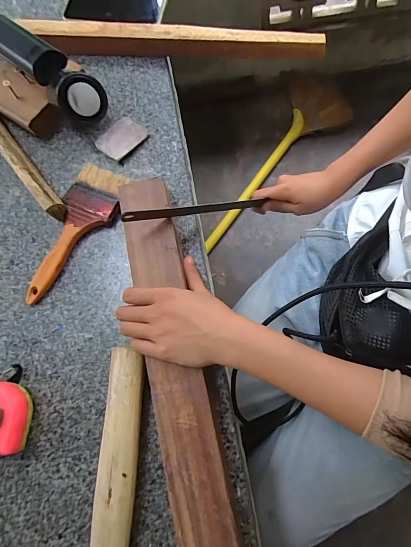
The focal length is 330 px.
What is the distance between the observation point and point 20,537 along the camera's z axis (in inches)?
14.13

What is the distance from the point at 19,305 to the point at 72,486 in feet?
0.683

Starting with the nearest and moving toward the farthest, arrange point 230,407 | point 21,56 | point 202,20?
1. point 230,407
2. point 21,56
3. point 202,20

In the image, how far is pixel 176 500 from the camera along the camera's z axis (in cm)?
31.7

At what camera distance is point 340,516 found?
1.296 ft

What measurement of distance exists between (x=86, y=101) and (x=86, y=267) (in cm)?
20.4

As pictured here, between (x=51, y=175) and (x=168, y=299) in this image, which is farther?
(x=51, y=175)

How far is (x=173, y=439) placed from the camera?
12.98 inches

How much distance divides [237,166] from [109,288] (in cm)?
86.4

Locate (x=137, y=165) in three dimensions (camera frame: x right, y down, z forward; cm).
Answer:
(-8.4, -14.4, 46.0)

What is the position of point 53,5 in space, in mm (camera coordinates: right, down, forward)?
(-228, -421, 560)

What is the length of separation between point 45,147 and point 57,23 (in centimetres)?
18.2

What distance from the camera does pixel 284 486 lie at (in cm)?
41.8

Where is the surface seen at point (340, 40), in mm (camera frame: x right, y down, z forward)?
(492, -833, 1114)

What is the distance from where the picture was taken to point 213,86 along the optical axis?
114.5 centimetres

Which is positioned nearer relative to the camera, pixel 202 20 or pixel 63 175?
pixel 63 175

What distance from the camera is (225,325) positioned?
317mm

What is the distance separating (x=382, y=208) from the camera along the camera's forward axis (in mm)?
360

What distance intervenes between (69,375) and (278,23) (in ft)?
4.044

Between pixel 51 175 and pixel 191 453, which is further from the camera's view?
pixel 51 175

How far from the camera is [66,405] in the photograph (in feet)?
1.269

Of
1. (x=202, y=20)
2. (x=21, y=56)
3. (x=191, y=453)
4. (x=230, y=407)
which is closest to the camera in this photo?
(x=191, y=453)

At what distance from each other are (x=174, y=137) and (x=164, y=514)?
0.446 m
